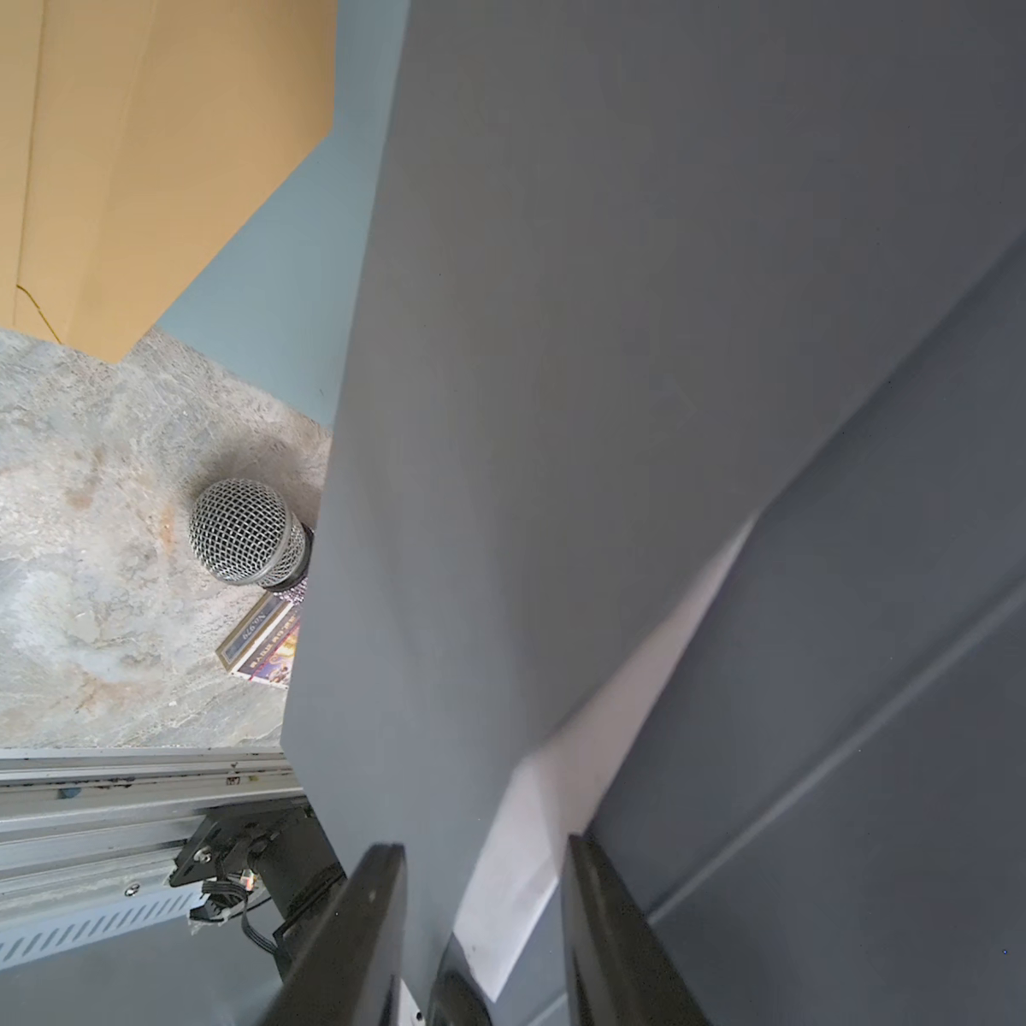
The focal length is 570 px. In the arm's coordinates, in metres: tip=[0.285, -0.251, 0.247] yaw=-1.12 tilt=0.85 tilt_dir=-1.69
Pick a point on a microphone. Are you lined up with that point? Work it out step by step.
Microphone: pixel (252, 543)
Spot straight below the gripper: (32, 306)
Gap right in the image ≈ 0.023 m
Gap up in the image ≈ -0.104 m
Image right, in the arm's axes = (cos(yaw), sin(yaw)) = (cos(-1.12), sin(-1.12)) = (0.436, -0.900)
Image up, in the arm's axes = (-sin(yaw), cos(yaw)) = (0.900, 0.436)
Move = gap right · image right + gap up · image up = 0.023 · (0.436, -0.900) + (-0.104) · (0.900, 0.436) = (-0.084, -0.066) m
Target = tip + move = (0.285, -0.251) + (-0.084, -0.066) = (0.201, -0.317) m
Length of the move = √((-0.084)² + (-0.066)²) = 0.107 m
Lined up (within 0.02 m)? 0.107 ≥ 0.02, so no
